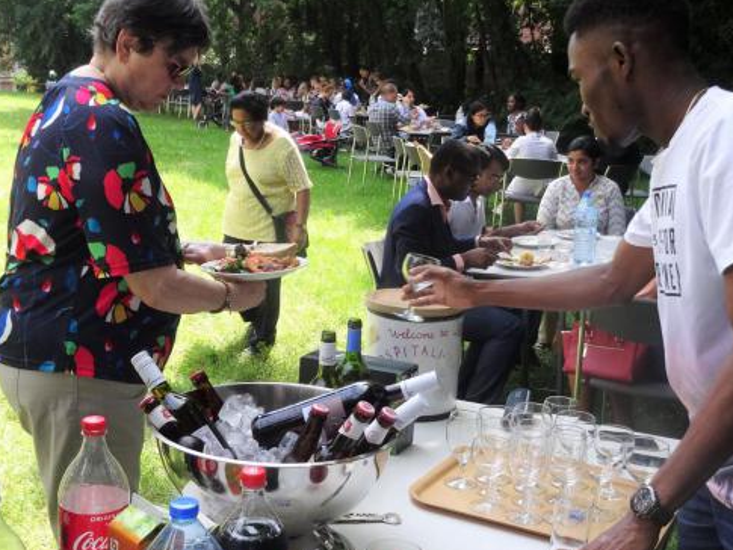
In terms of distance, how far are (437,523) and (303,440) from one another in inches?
17.4

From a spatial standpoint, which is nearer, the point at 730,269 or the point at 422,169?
the point at 730,269

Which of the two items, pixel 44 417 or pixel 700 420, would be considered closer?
pixel 700 420

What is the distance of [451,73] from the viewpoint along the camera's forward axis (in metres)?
26.3

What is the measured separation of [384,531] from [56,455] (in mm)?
990

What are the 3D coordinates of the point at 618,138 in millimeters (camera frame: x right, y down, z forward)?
(539, -291, 1986)

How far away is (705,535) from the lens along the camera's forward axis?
1.99 meters

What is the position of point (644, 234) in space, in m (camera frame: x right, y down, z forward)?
(0.71, -0.10, 2.37)

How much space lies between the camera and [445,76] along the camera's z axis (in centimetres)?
2695

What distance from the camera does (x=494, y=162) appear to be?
7.23 meters

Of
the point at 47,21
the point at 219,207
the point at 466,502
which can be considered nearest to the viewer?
the point at 466,502

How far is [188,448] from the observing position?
1.65 m

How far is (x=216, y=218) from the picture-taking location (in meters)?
10.6

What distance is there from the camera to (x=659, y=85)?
1.88 m

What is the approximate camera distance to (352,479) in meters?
1.65

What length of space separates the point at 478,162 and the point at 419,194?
16.6 inches

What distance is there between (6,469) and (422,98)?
889 inches

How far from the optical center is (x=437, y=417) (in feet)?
8.86

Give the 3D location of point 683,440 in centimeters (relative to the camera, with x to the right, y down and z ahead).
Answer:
(57, 30, 163)

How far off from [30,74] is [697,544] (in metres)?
38.7

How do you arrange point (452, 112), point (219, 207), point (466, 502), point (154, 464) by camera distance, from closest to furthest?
point (466, 502) → point (154, 464) → point (219, 207) → point (452, 112)

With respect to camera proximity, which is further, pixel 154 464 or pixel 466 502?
pixel 154 464

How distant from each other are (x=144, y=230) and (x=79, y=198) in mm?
168
